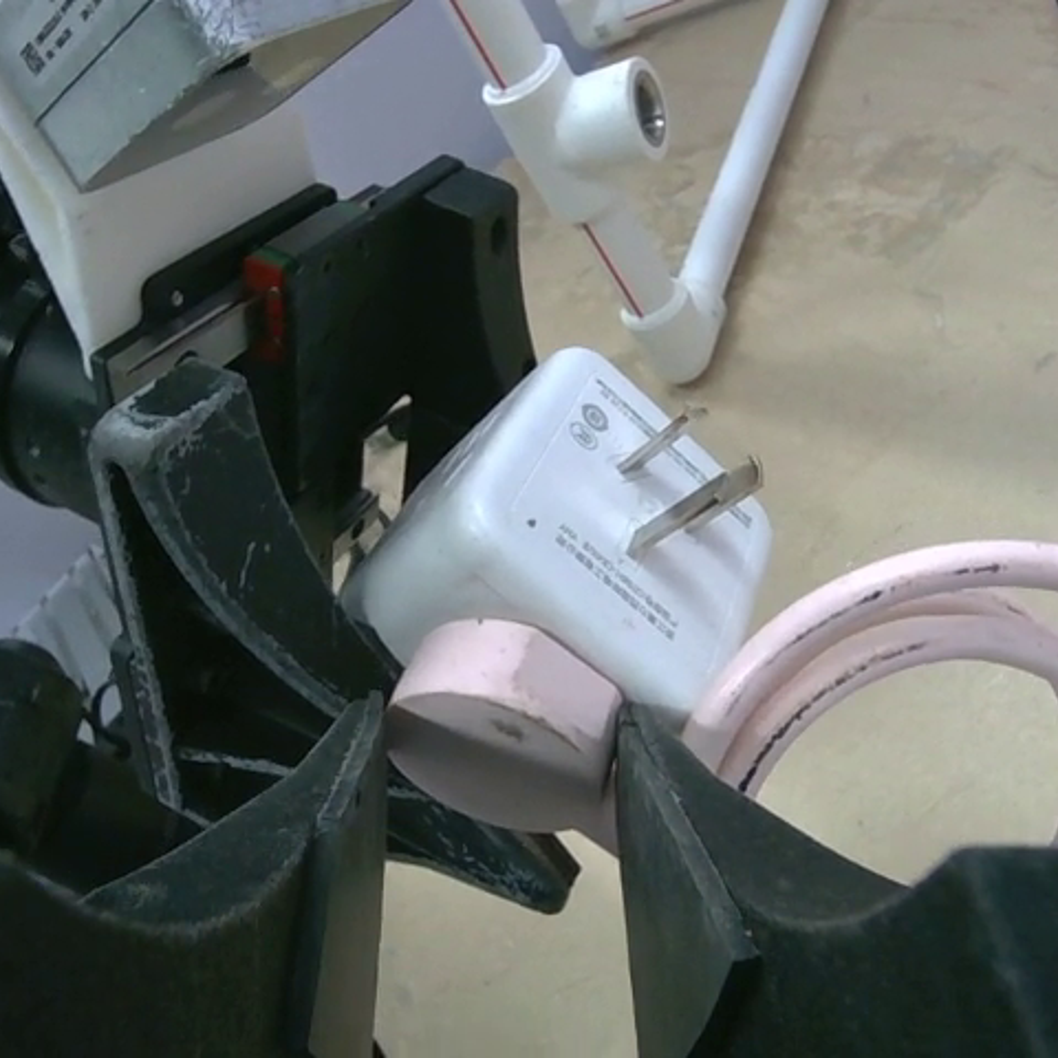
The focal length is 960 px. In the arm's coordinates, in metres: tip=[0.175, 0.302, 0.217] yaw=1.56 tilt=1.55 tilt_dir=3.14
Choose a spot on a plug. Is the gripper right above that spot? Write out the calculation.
Plug: pixel (576, 530)
Going straight down, the gripper lands at: (874, 1031)
Gap right in the picture ≈ 0.018 m, after correcting for the viewing angle (in raw pixels, the point is left of the landing spot)
Gap up in the picture ≈ 0.023 m
Picture right, in the arm's axes = (cos(yaw), sin(yaw)) = (cos(1.56), sin(1.56)) = (0.011, 1.000)
Picture up, in the arm's axes = (-sin(yaw), cos(yaw)) = (-1.000, 0.011)
Move = gap right · picture right + gap up · picture up = 0.018 · (0.011, 1.000) + 0.023 · (-1.000, 0.011) = (-0.023, 0.018) m
Target = tip + move = (0.175, 0.302) + (-0.023, 0.018) = (0.152, 0.320) m
Distance to move = √((-0.023)² + 0.018²) = 0.029 m
Lined up (within 0.02 m)? 0.029 ≥ 0.02, so no
